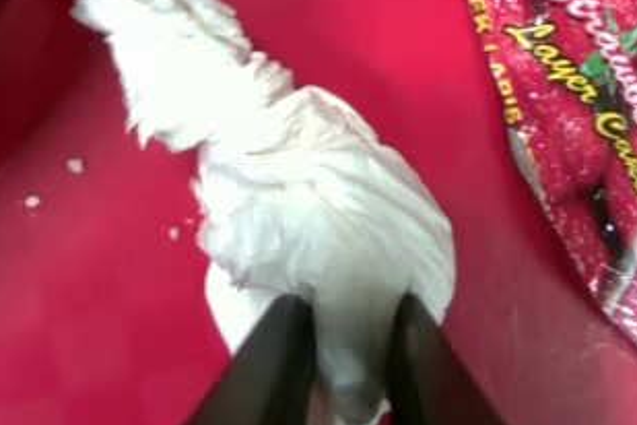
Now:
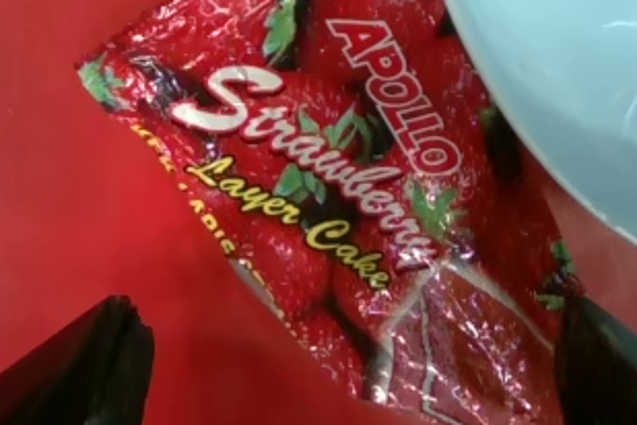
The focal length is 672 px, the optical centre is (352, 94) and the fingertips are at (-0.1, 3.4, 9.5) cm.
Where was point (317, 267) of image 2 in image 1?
[597, 151]
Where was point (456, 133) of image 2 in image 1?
out of view
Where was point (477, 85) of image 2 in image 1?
out of view
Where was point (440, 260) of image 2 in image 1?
out of view
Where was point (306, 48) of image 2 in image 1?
out of view
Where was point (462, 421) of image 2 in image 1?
out of view
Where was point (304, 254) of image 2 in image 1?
[589, 136]
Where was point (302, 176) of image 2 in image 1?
[601, 64]
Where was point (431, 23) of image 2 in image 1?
out of view
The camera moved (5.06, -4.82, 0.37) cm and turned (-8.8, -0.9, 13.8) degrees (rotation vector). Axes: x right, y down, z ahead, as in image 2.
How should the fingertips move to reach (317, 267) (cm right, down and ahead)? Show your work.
Same point in image 1: (597, 151)
Lens distortion: small
Corrected for the turn = (597, 151) rotated by (8.8, 0.9, -13.8) degrees = (604, -14)
Parallax in x = 604 - 317 = 287 px
Pixels from centre = 604 - 352 = 252 px
Depth = (focal length × move right - pixels from centre × move ahead) / parallax = (672 × 5.06 - 252 × 0.37) / 287 = (3400.32 - 93.24) / 287 = 3307.08 / 287 = 11.5 cm
Right of the camera = (x - centre x) × depth / focal length = (317 - 352) × 11.5 / 672 = -0.6 cm
Down from the camera = (y - centre y) × depth / focal length = (267 - 94) × 11.5 / 672 = 3.0 cm
From the fingertips = (right, down, depth) - fingertips = (-0.6, 3.0, 11.5) - (-0.1, 3.4, 9.5) = (-0.5, -0.4, 2.0) cm
Between the fingers? no
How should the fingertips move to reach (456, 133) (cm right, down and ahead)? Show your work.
Same point in image 1: out of view, so can't triangulate
Depth by eye ≈ 11.6 cm
Right of the camera = (x - centre x) × depth / focal length = (456 - 352) × 11.6 / 672 = 1.8 cm
Down from the camera = (y - centre y) × depth / focal length = (133 - 94) × 11.6 / 672 = 0.7 cm
From the fingertips = (right, down, depth) - fingertips = (1.8, 0.7, 11.6) - (-0.1, 3.4, 9.5) = (1.9, -2.7, 2.1) cm
Between the fingers? no
